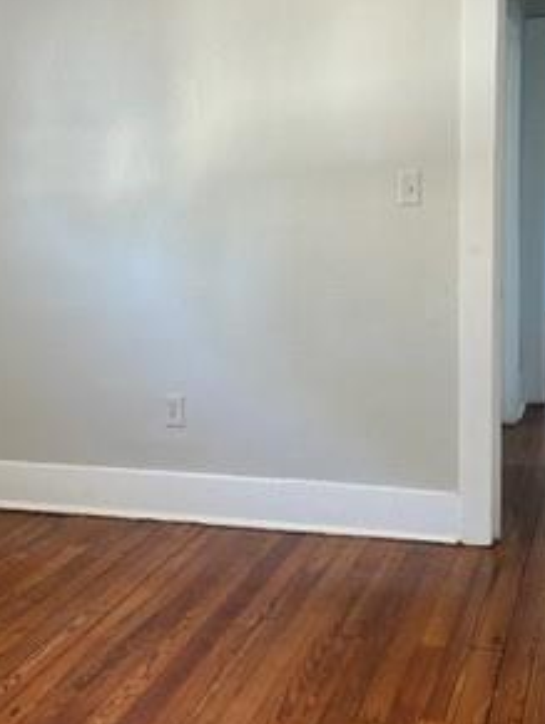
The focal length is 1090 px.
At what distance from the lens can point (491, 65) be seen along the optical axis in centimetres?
359

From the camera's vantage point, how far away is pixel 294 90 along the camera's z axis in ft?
12.5

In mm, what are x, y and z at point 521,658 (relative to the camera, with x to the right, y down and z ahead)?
(691, 817, 3066)

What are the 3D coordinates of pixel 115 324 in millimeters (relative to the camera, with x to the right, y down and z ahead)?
(-598, -146, 4207)

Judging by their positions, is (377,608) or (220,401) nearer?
(377,608)

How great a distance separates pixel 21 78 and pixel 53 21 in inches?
10.0

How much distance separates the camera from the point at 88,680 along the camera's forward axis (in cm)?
300

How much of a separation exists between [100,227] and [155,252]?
0.78 ft

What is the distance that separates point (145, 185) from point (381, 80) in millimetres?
964

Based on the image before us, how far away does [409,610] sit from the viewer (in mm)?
3375

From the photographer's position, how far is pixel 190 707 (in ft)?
9.31

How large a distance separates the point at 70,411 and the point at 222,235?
37.5 inches

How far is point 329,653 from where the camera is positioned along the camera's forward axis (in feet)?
10.2

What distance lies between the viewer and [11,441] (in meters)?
4.43

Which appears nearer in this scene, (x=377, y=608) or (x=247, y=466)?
(x=377, y=608)

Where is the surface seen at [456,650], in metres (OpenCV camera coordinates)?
(0.52, 0.81, 3.12)

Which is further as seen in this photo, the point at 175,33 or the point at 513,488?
the point at 513,488

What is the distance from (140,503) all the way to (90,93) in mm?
1573

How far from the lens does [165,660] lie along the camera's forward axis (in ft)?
10.2

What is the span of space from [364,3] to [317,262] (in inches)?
36.0

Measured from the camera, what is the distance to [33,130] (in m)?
4.15
